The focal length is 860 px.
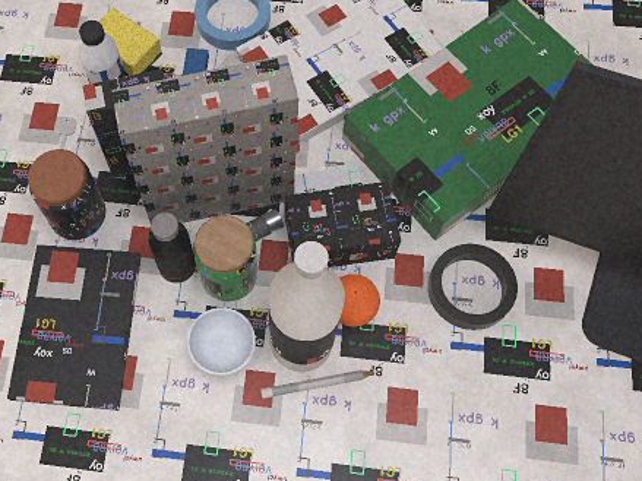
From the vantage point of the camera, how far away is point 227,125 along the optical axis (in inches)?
34.72

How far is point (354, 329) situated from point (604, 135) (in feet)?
1.260

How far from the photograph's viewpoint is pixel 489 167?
107.3cm

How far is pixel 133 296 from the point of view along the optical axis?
1.045 m

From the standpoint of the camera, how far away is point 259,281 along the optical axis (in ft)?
3.516

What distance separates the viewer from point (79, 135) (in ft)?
3.709

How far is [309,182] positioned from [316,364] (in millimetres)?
245

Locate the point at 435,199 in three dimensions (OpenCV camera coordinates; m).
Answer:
(0.135, -0.050, 1.054)

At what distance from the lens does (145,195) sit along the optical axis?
988mm

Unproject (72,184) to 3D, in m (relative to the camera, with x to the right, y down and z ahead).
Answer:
(-0.288, -0.064, 0.971)

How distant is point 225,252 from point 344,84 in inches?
12.71

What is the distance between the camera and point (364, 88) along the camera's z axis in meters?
1.147

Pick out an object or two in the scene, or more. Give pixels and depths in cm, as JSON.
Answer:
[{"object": "bottle", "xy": [98, 53], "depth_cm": 104.8}, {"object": "battery", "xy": [265, 224], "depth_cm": 107.2}, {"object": "book", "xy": [76, 328], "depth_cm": 102.6}, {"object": "marker", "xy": [315, 383], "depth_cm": 102.0}]

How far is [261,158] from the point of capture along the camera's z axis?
0.975 m

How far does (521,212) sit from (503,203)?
0.075 feet
